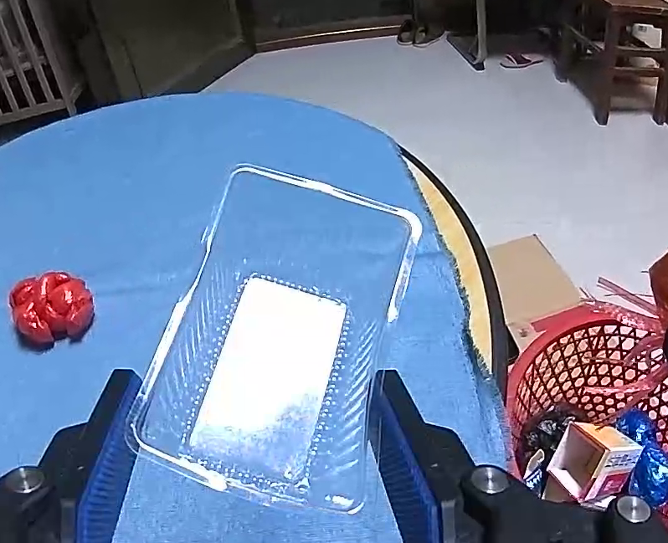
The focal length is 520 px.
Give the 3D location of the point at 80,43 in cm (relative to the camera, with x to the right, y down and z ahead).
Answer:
(-111.1, -103.2, 194.7)

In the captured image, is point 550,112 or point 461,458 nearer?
point 461,458

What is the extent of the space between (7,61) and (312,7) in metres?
1.706

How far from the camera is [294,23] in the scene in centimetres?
272.9

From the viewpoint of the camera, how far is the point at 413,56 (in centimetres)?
236.5

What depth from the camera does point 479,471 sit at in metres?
0.083

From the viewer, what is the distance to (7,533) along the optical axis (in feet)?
0.184

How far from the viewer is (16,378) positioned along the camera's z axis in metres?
0.373

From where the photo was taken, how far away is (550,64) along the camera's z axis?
2213mm

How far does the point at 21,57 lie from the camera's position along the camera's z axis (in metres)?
1.782

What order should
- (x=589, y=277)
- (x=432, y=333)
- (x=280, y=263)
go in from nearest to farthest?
1. (x=280, y=263)
2. (x=432, y=333)
3. (x=589, y=277)

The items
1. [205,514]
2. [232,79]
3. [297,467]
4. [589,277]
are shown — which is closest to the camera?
[297,467]

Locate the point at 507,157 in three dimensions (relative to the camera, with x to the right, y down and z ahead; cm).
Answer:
(60.1, -37.6, 165.7)

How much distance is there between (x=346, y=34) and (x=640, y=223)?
1.910m

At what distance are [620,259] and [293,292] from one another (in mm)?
1374

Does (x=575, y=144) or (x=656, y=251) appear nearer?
(x=656, y=251)

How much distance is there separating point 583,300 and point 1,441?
66.9 cm

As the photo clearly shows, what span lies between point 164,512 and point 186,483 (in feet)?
0.082

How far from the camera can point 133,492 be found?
0.985 feet

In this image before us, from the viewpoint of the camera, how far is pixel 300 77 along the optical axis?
2.310 meters

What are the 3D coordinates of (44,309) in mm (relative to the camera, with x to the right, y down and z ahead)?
(-240, 34, 382)

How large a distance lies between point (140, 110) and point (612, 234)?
4.201 feet
